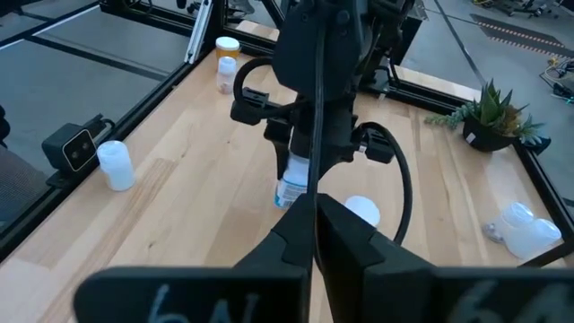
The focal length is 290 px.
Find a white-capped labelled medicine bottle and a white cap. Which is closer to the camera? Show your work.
White-capped labelled medicine bottle: pixel (112, 152), depth ≈ 34.2 cm
White cap: pixel (226, 43), depth ≈ 57.0 cm
Comparison: 34.2 < 57.0
Closer to the camera: white-capped labelled medicine bottle
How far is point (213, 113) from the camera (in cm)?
52.0
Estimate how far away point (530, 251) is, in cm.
41.4
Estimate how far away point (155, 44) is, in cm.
243.5
